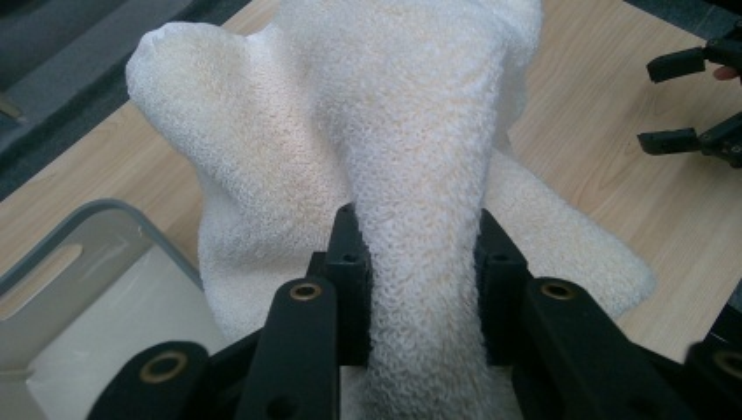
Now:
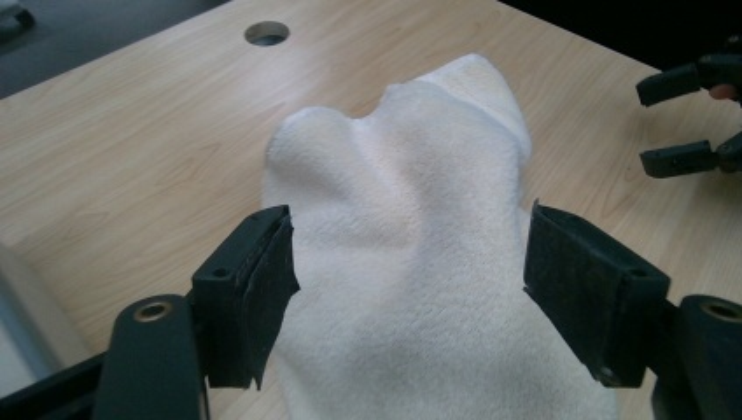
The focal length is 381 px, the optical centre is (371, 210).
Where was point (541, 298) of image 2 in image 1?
on the gripper
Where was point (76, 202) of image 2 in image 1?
[192, 192]
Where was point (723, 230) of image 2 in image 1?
[700, 196]
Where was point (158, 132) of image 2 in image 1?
hidden
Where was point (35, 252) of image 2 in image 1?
[177, 233]
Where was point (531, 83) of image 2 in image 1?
[553, 55]
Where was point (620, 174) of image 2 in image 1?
[621, 147]
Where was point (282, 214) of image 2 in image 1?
on the gripper
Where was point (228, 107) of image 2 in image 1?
hidden
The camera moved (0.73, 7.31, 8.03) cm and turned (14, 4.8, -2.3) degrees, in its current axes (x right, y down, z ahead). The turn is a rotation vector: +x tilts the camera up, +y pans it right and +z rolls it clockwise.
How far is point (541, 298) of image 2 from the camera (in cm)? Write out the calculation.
Match in image 1: it moves with the camera, so can't triangulate
Estimated depth ≈ 9.4 cm
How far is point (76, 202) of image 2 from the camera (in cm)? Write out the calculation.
Match in image 1: (192, 192)
Lens distortion: small
Corrected for the turn = (192, 192) rotated by (-14, -4.8, 2.3) degrees = (147, 279)
Parallax in y = 279 - 202 = 77 px
Pixels from centre = 279 - 210 = 69 px
Depth = (focal length * move down - pixels from centre * move ahead) / parallax = (381 * 7.31 - 69 * 8.03) / 77 = (2785.11 - 554.07) / 77 = 2231.04 / 77 = 29.0 cm
